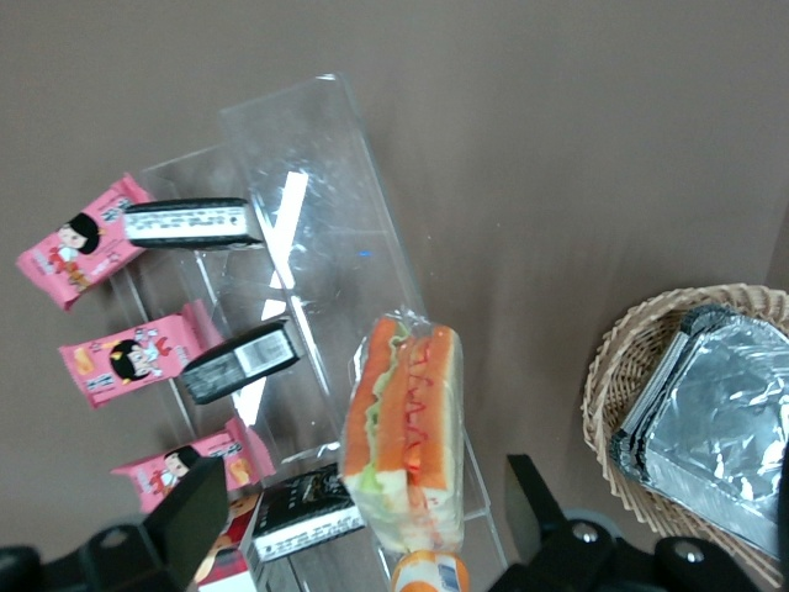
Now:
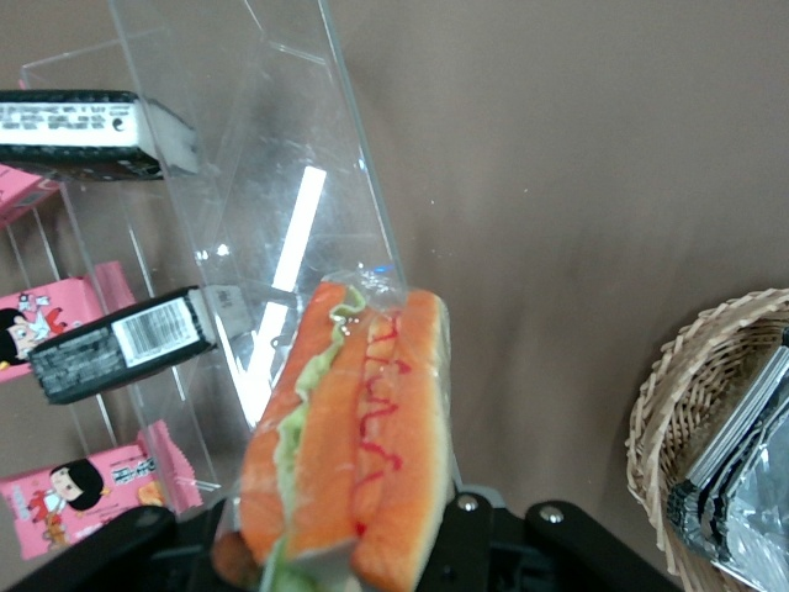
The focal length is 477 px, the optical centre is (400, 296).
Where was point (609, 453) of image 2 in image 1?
[571, 416]
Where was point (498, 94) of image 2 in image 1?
[474, 154]
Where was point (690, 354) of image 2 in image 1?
[621, 340]
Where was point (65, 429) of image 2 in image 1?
[155, 427]
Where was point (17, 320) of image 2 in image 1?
[134, 347]
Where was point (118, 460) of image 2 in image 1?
[214, 445]
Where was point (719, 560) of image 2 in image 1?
[642, 480]
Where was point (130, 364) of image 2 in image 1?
[248, 375]
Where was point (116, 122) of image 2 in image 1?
[232, 219]
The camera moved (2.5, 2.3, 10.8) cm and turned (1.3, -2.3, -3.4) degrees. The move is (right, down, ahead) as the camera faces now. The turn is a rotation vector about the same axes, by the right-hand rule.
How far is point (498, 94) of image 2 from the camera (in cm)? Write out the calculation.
Same point in image 1: (474, 154)
Lens distortion: small
Without the rotation = (474, 154) rotated by (-1.3, 2.3, 3.4) degrees = (501, 170)
Parallax in y = 170 - 94 = 76 px
Pixels from centre = 170 - 296 = -126 px
Depth = (focal length * move down - pixels from centre * move ahead) / parallax = (477 * 2.3 - (-126) * 10.8) / 76 = (1097.1 - (-1360.8)) / 76 = 2457.9 / 76 = 32.3 cm
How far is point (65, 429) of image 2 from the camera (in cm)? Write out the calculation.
Same point in image 1: (155, 427)
Lens distortion: small
Without the rotation = (155, 427) rotated by (-1.3, 2.3, 3.4) degrees = (170, 422)
Parallax in x = 170 - 65 = 105 px
Pixels from centre = 170 - 400 = -230 px
Depth = (focal length * move right - pixels from centre * move ahead) / parallax = (477 * 2.5 - (-230) * 10.8) / 105 = (1192.5 - (-2484)) / 105 = 3676.5 / 105 = 35.0 cm
